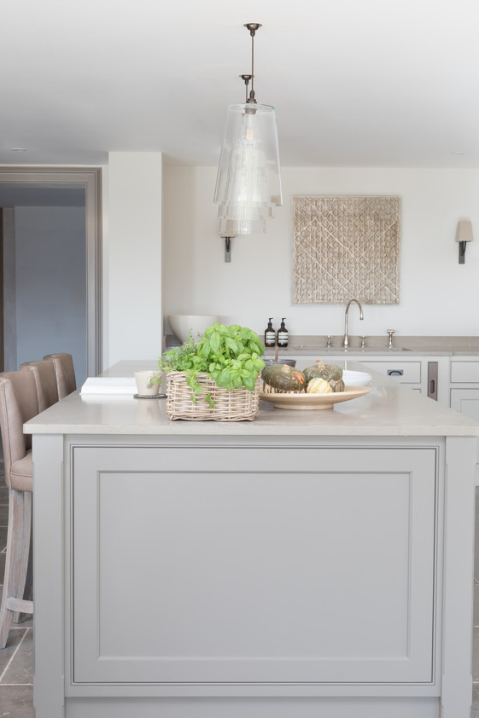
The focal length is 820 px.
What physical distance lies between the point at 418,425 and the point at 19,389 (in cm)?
149

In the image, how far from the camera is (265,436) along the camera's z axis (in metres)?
2.32

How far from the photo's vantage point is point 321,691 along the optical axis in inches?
92.1

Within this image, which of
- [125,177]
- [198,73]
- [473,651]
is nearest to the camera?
[473,651]

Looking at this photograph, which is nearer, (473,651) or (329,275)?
(473,651)

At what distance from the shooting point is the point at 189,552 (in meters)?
2.33

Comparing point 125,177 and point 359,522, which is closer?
point 359,522

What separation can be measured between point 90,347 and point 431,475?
417 centimetres

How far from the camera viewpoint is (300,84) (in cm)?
387

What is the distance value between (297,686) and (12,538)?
1.21m

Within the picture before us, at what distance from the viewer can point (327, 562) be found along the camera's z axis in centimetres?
234

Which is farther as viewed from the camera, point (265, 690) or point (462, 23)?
point (462, 23)

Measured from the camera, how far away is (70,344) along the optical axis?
886 cm

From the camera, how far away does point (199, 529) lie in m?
2.33

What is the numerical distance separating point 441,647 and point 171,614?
777 millimetres

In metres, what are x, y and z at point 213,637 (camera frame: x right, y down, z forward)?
(-0.08, 0.80, 2.34)

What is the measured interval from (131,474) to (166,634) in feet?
1.55

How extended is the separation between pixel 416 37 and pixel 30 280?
20.8 feet

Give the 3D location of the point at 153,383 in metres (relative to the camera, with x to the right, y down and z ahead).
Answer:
(-0.30, 0.08, 2.85)

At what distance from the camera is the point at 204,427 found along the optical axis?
7.42 ft

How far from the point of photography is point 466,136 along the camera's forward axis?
499 cm

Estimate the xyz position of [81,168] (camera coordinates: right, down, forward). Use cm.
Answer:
(-118, -142, 611)

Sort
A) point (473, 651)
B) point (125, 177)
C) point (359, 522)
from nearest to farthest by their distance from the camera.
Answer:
1. point (359, 522)
2. point (473, 651)
3. point (125, 177)
